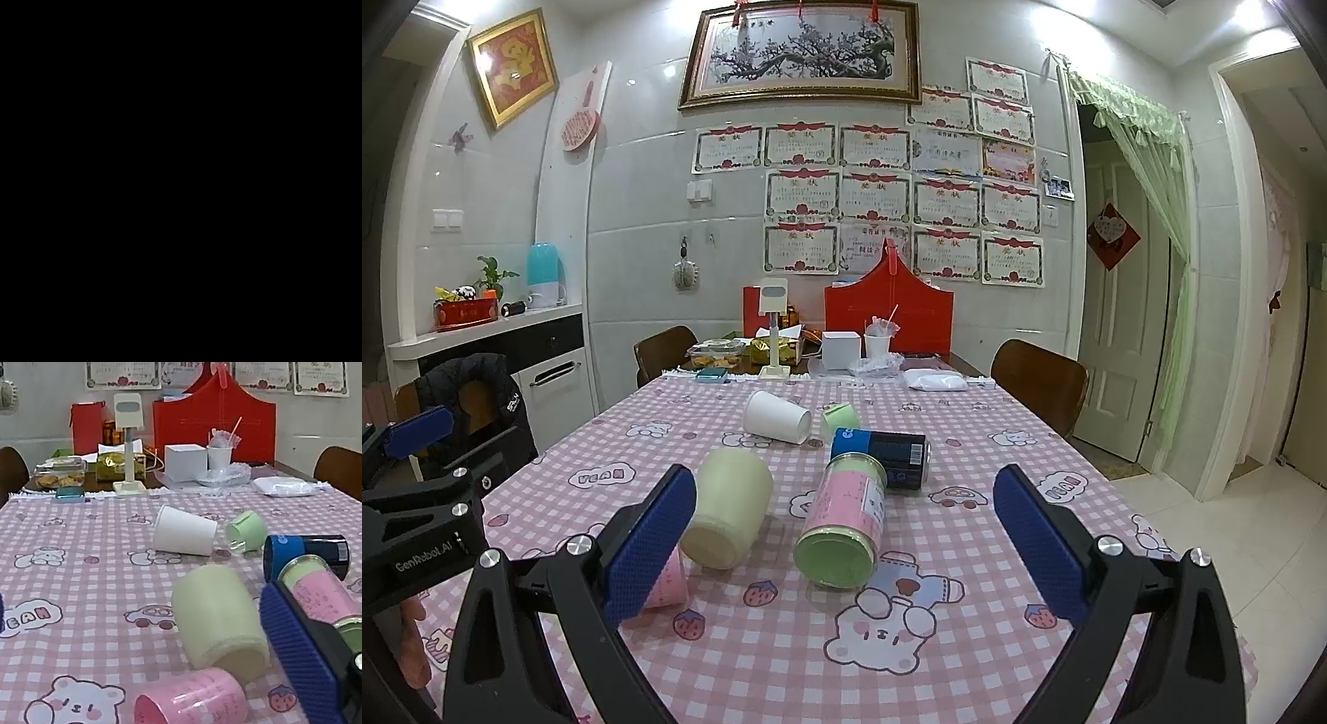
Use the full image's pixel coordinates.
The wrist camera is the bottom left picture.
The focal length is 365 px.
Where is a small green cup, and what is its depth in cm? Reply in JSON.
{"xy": [246, 530], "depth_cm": 52.2}
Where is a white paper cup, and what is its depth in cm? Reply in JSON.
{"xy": [184, 532], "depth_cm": 52.7}
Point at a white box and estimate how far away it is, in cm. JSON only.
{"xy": [184, 464], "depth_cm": 96.8}
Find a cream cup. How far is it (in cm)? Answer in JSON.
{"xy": [222, 623], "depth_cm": 27.6}
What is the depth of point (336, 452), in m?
1.042
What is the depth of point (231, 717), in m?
0.207
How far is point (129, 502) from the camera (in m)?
0.805
